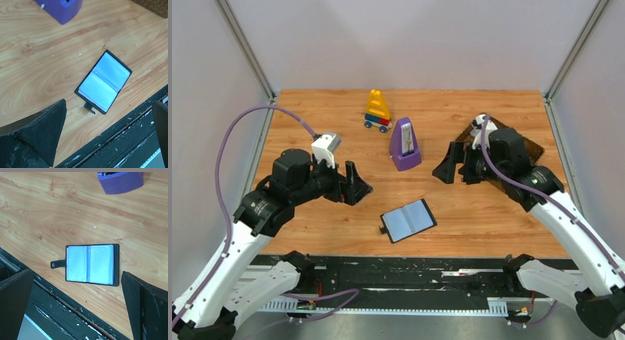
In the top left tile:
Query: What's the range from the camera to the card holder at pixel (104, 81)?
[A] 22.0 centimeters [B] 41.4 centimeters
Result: B
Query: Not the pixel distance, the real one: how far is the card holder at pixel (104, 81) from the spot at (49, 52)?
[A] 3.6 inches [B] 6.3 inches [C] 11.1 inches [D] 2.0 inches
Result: B
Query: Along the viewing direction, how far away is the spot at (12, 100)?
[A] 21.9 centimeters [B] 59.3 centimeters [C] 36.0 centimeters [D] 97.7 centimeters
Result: C
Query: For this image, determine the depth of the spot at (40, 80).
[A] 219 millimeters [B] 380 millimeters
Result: B
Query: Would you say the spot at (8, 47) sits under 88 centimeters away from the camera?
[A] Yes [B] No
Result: A
